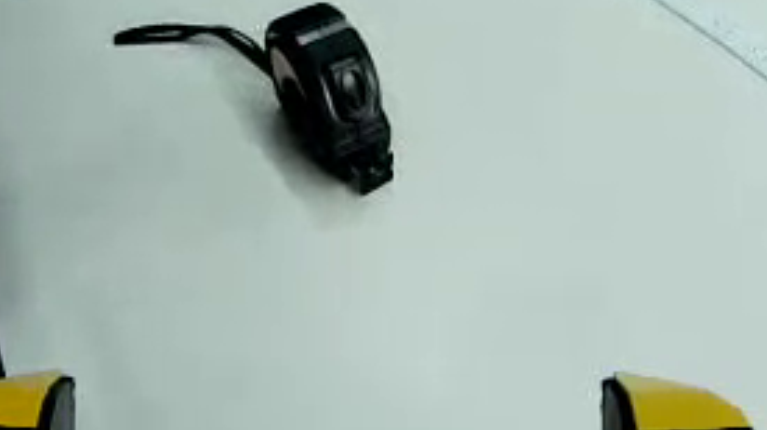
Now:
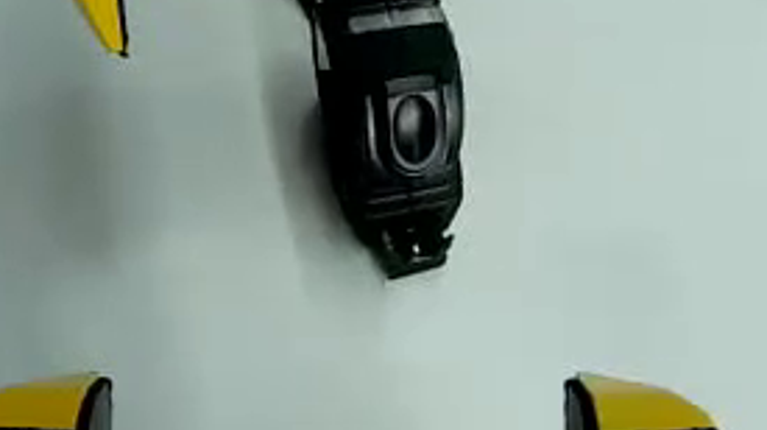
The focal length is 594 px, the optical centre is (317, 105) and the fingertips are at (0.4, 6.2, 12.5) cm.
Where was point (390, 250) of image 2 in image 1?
[357, 176]
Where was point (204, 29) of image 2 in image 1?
[179, 87]
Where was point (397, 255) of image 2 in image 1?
[362, 178]
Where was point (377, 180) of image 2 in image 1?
[338, 131]
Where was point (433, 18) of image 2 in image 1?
[345, 25]
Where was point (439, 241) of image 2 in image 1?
[385, 160]
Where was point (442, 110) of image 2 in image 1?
[365, 75]
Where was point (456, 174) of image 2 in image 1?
[384, 117]
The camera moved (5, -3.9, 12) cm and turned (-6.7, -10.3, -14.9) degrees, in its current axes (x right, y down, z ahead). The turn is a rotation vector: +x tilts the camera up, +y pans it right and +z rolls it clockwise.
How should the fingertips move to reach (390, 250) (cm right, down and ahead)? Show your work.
Match in image 1: (357, 176)
Lens distortion: small
With the camera's turn undone = (357, 176) rotated by (6.7, 10.3, 14.9) degrees = (454, 130)
Disparity in y = 130 - 250 = -120 px
Pixels from centre = 130 - 105 = 25 px
Depth = (focal length * move down - pixels from centre * move ahead) / disparity = (594 * (-3.9) - 25 * 12) / (-120) = (-2316.6 - 300) / (-120) = -2616.6 / (-120) = 21.8 cm
Right of the camera = (x - centre x) * depth / focal length = (390 - 317) * 21.8 / 594 = 2.7 cm
Down from the camera = (y - centre y) * depth / focal length = (250 - 105) * 21.8 / 594 = 5.3 cm
Offset = (right, down, depth) - fingertips = (2.7, 5.3, 21.8) - (0.4, 6.2, 12.5) = (2.3, -0.9, 9.3) cm
Between the fingers? no
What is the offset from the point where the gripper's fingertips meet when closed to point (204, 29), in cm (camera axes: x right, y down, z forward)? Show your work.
Match in image 1: (179, 87)
Lens distortion: small
With the camera's turn undone = (179, 87) rotated by (6.7, 10.3, 14.9) degrees = (304, -2)
Disparity in x = 304 - 204 = 100 px
Pixels from centre = 304 - 317 = -13 px
Depth = (focal length * move right - pixels from centre * move ahead) / disparity = (594 * 5 - (-13) * 12) / 100 = (2970 - (-156)) / 100 = 3126 / 100 = 31.3 cm
Right of the camera = (x - centre x) * depth / focal length = (204 - 317) * 31.3 / 594 = -6.0 cm
Down from the camera = (y - centre y) * depth / focal length = (29 - 105) * 31.3 / 594 = -4.0 cm
Offset = (right, down, depth) - fingertips = (-6.0, -4.0, 31.3) - (0.4, 6.2, 12.5) = (-6.4, -10.2, 18.8) cm
Between the fingers? no
